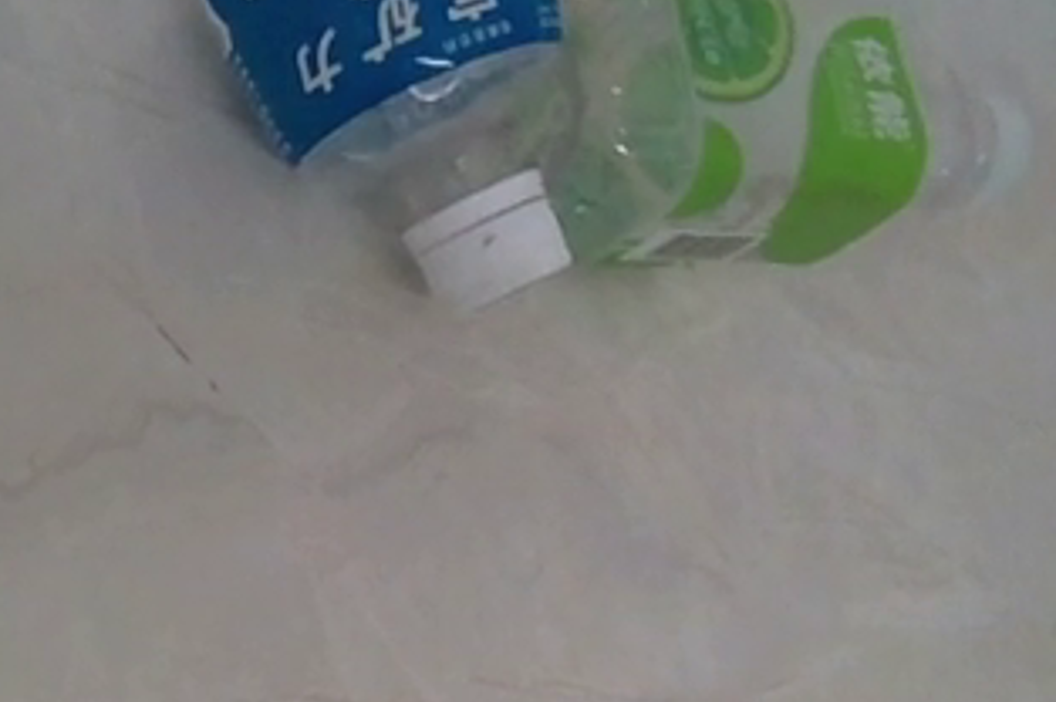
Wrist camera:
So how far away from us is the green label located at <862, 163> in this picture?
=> Roughly 298 mm.
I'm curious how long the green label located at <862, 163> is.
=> Roughly 54 mm.
